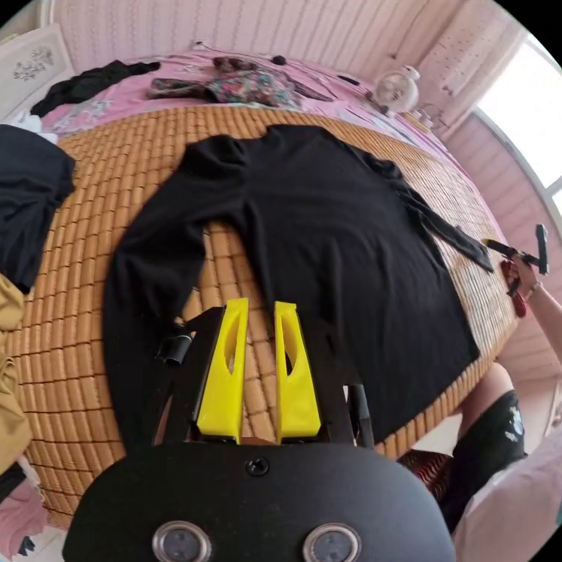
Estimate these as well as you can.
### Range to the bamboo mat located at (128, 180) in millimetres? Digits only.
277

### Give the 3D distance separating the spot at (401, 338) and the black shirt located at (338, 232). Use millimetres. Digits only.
190

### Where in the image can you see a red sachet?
not in the image

